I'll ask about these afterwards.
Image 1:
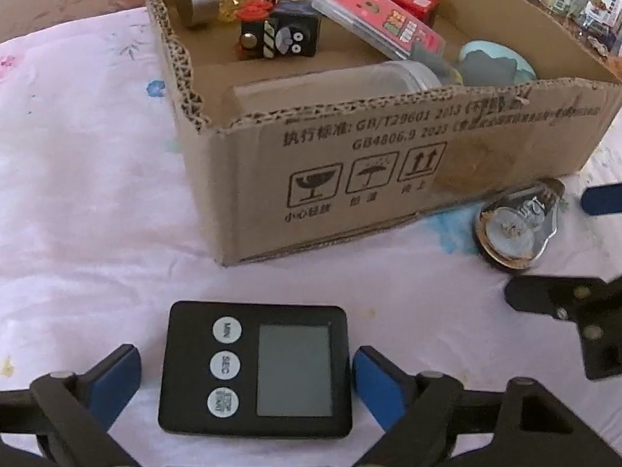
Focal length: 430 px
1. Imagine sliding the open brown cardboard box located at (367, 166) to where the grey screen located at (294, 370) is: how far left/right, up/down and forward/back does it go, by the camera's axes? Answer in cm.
left by 2.7 cm / down by 7.3 cm / back by 0.1 cm
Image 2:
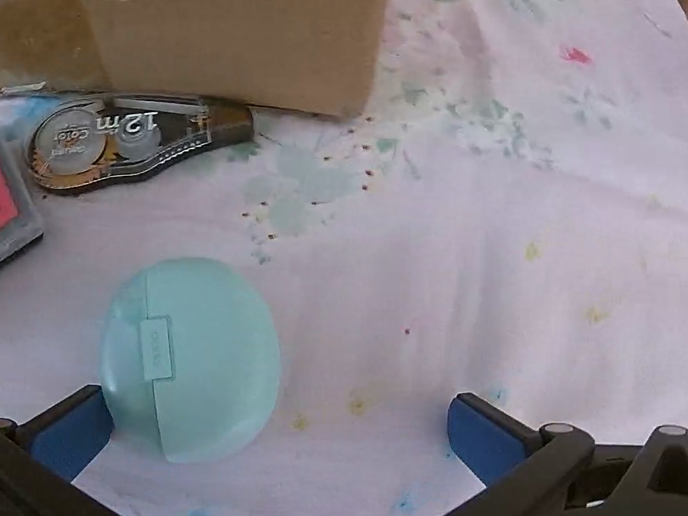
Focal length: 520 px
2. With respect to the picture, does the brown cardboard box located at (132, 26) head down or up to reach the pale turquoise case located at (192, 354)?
down
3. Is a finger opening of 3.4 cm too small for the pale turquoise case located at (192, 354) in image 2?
yes
